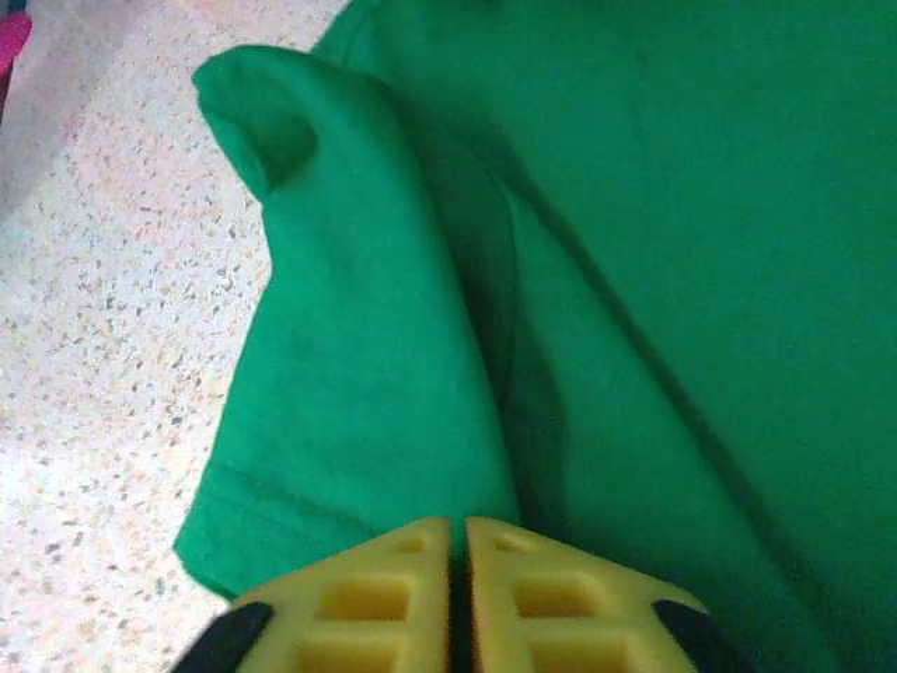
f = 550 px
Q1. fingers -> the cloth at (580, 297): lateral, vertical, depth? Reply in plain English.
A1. 2.8 centimeters right, 2.5 centimeters up and 5.0 centimeters forward.

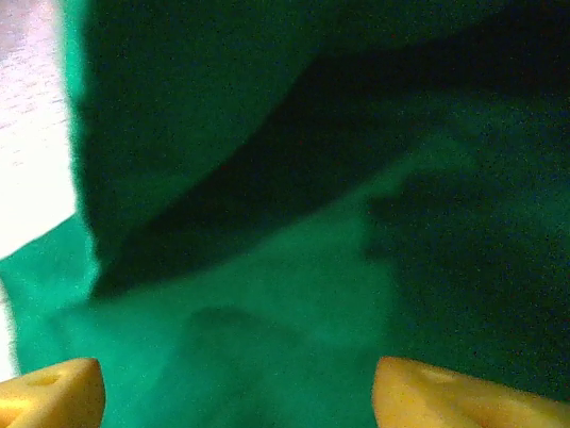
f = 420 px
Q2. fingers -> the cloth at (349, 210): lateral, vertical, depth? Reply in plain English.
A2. 4.6 centimeters right, 0.3 centimeters up and 8.6 centimeters forward.

